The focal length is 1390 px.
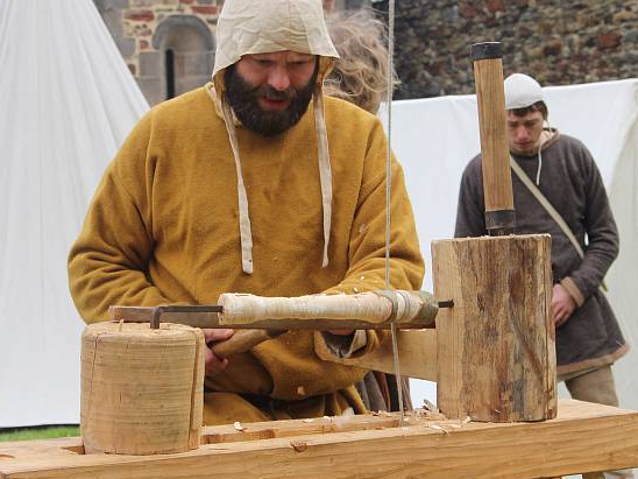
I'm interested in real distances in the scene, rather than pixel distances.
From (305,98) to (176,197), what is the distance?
0.30 metres

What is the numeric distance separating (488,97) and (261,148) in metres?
0.58

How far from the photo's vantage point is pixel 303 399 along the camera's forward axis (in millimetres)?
2550

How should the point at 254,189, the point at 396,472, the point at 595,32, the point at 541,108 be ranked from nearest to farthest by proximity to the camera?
the point at 396,472, the point at 254,189, the point at 541,108, the point at 595,32

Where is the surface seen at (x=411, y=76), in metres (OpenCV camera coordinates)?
(1.18, -2.07, 17.66)

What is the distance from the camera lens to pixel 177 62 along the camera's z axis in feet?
41.7

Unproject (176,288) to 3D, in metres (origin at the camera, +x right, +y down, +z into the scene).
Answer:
(-0.26, 0.09, 2.56)

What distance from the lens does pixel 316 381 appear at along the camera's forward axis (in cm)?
249

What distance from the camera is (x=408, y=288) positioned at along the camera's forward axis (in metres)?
2.46

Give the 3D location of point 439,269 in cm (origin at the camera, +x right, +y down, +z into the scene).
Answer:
(19, 5, 216)

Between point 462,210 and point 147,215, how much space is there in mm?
1928

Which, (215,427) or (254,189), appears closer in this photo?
(215,427)

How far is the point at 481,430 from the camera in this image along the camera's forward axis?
203cm

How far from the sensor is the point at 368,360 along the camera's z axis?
233cm

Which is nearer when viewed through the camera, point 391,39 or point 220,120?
point 391,39

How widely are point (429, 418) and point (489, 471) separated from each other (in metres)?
0.14

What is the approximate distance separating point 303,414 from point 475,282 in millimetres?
586

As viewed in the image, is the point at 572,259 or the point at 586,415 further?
the point at 572,259

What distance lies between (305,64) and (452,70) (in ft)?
48.6

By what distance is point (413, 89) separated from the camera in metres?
17.6

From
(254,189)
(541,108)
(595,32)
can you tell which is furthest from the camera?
(595,32)

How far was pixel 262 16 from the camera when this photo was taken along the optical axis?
232 cm

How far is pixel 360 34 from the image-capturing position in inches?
150
